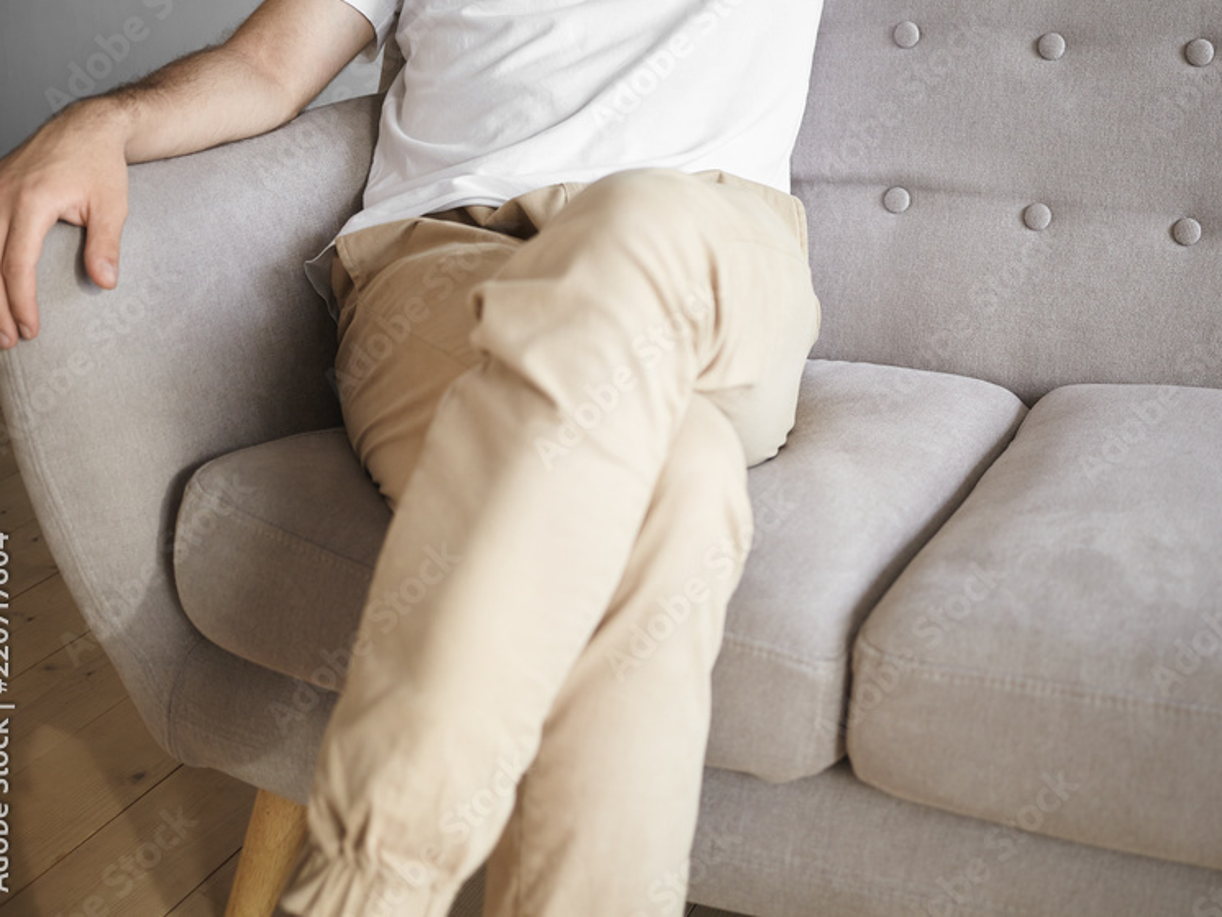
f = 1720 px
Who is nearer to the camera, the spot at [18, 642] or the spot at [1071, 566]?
the spot at [1071, 566]

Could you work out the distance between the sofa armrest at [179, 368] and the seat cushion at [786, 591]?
around 53 cm

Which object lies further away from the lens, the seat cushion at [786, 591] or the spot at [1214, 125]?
the spot at [1214, 125]

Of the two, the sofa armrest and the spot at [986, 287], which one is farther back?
the spot at [986, 287]

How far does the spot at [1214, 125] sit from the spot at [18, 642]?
around 139 cm

